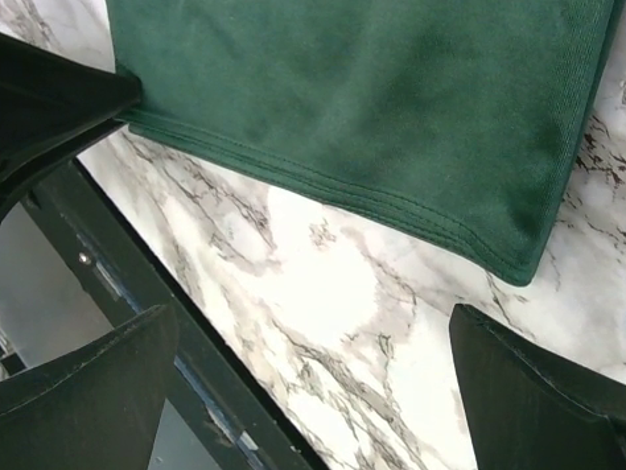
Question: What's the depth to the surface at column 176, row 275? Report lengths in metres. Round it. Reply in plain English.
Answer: The surface at column 176, row 275 sits 0.36 m from the camera.

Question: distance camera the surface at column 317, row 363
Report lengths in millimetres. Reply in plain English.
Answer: Looking through the camera, the surface at column 317, row 363 is about 292 mm away.

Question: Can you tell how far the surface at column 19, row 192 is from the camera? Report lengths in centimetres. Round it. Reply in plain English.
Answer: From the lens, the surface at column 19, row 192 is about 27 cm away.

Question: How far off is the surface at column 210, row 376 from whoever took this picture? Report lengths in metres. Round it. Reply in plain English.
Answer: The surface at column 210, row 376 lies at roughly 0.39 m from the camera.

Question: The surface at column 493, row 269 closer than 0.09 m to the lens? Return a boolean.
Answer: false

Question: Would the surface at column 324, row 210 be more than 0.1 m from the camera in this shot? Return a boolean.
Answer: true

